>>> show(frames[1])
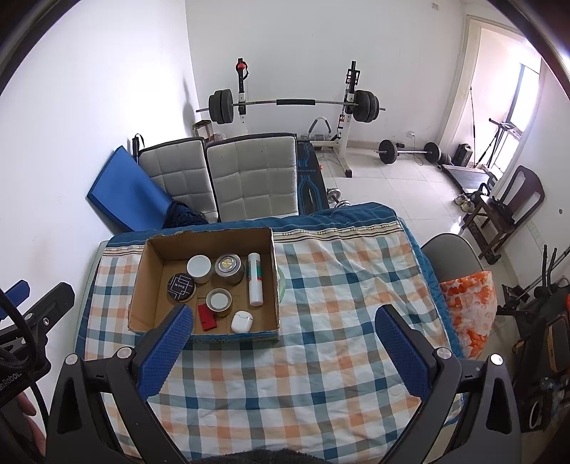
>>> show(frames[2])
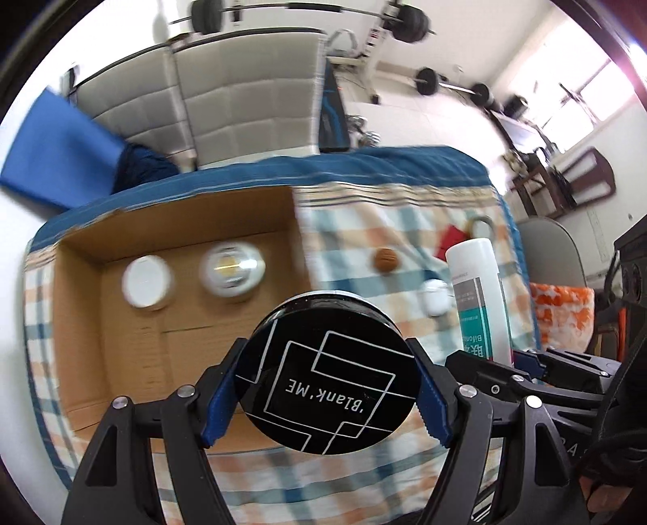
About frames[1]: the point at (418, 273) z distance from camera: 0.53 m.
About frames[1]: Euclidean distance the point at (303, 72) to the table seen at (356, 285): 2.03 m.
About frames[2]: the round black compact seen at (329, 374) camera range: 0.09 m.
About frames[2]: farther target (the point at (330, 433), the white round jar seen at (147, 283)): The white round jar seen at (147, 283).
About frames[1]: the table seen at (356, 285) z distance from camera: 0.54 m.
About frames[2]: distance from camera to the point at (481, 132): 1.67 m.
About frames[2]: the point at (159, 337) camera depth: 0.26 m.
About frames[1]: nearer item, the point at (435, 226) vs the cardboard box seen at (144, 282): The cardboard box seen at (144, 282).
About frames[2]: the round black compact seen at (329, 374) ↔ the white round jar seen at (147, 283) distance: 0.27 m.
